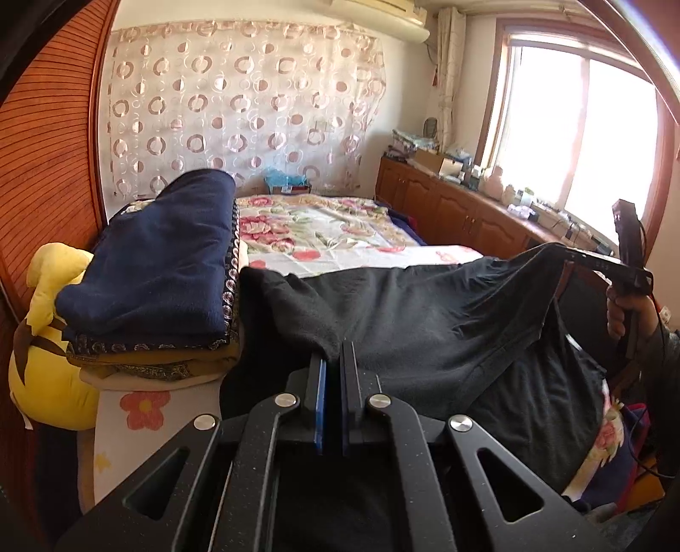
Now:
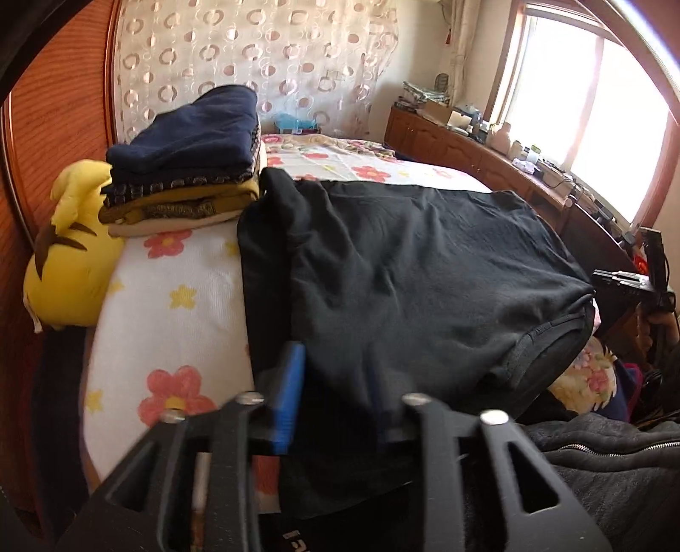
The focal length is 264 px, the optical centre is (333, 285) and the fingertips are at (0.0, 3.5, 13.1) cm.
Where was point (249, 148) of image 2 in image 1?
[221, 294]
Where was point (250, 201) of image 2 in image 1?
[231, 365]
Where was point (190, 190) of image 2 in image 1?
[158, 354]
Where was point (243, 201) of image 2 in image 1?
[222, 366]
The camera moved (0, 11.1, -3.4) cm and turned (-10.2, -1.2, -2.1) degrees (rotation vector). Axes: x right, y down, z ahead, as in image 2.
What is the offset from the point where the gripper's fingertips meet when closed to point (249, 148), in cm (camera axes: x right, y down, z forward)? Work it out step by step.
In image 1: (221, 294)
Lens distortion: too large to triangulate
Depth ≈ 22.0 cm
Right of the camera ≈ -8.1 cm
Down from the camera ≈ -13.2 cm
Offset = (right, down, depth) − fingertips = (-8.1, -13.2, 22.0) − (0.0, 3.5, 13.1) = (-8.1, -16.7, 8.9) cm
Between the fingers? no
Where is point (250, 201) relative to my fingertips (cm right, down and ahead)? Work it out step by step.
In image 1: (231, 365)
Lens distortion: too large to triangulate
Depth ≈ 24.3 cm
Right of the camera ≈ -8.2 cm
Down from the camera ≈ -8.4 cm
Offset = (right, down, depth) − fingertips = (-8.2, -8.4, 24.3) − (0.0, 3.5, 13.1) = (-8.2, -11.9, 11.2) cm
Between the fingers? no
